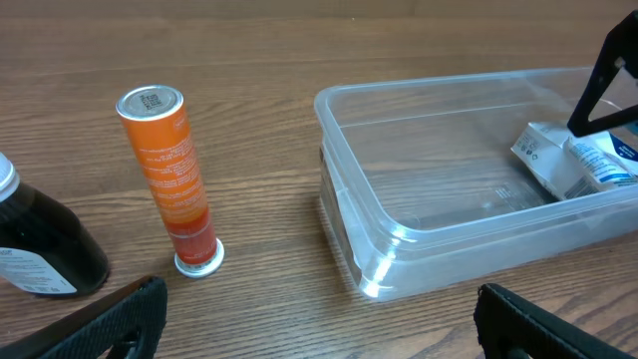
Q: What is the fingertip distance to the container located at (444, 213), in centimeters?
A: About 22.3 centimeters straight-line.
Q: Is the gripper currently to the right of the bottle located at (54, 264), so that it must move left? Write 1 for yes and 0 for no.
A: 1
Q: The bottle located at (54, 264) — how far ahead of the fingertips along the approach axis, in centimeters?
A: Estimated 7.0 centimeters.
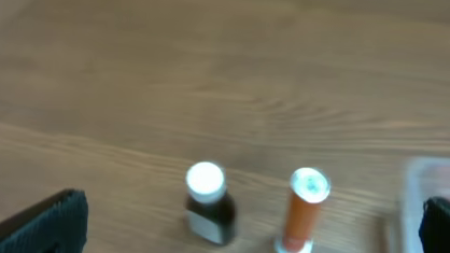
Q: What is the fingertip distance to the bottle located at (210, 205), in centimeters?
A: About 22.3 centimeters straight-line.
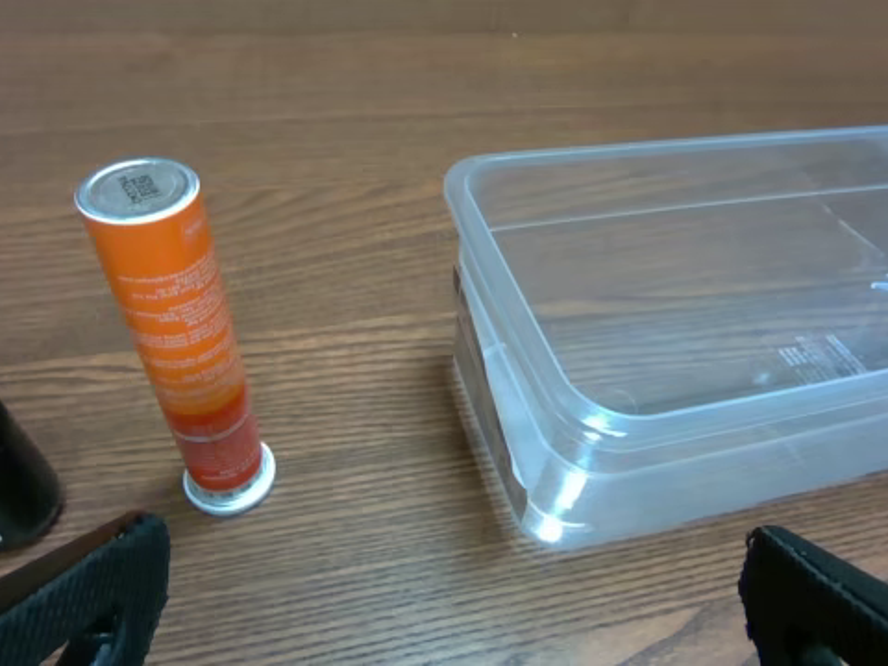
Q: What is the fingertip distance to the container located at (744, 315), in centimeters?
A: About 29.1 centimeters straight-line.
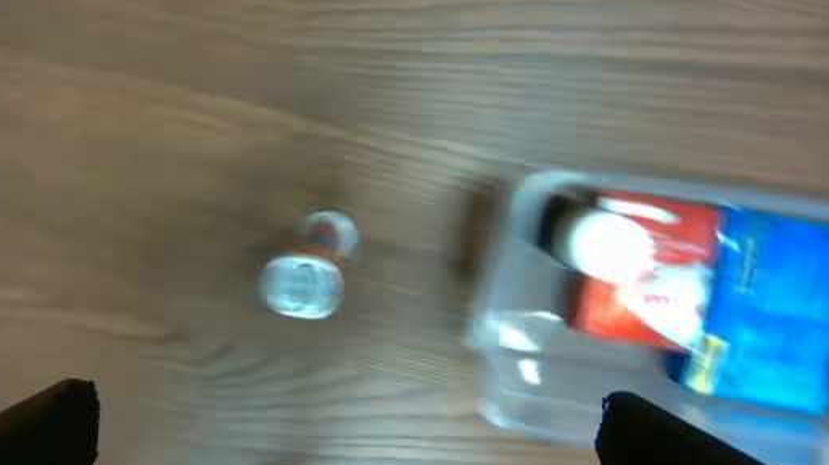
Q: What is the fingertip distance to the container located at (554, 369), in centimeters?
A: About 30.2 centimeters straight-line.
